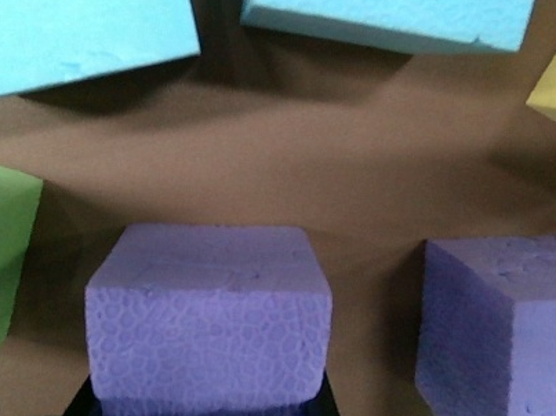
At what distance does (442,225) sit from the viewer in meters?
0.192

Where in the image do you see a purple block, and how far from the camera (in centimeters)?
[207,327], 12.7 centimeters

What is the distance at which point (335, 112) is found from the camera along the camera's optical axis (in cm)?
17.7

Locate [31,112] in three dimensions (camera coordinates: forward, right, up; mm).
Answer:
(164, -78, 30)

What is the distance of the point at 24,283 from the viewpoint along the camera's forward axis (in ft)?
0.584

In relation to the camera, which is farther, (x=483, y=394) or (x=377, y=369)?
(x=377, y=369)

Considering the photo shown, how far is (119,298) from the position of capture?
0.124 metres

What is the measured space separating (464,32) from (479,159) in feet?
0.266

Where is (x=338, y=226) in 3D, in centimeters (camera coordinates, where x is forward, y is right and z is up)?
(18.7, 2.1, -0.6)

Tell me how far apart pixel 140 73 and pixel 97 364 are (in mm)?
89

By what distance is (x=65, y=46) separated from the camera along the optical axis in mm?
108

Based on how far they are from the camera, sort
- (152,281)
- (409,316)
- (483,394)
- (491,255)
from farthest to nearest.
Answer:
(409,316), (491,255), (483,394), (152,281)

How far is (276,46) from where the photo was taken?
170mm

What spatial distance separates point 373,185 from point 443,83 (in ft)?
0.133

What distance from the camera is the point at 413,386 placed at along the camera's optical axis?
208 mm

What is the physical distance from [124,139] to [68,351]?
79 mm

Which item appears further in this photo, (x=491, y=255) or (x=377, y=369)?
(x=377, y=369)

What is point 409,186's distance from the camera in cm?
18.7
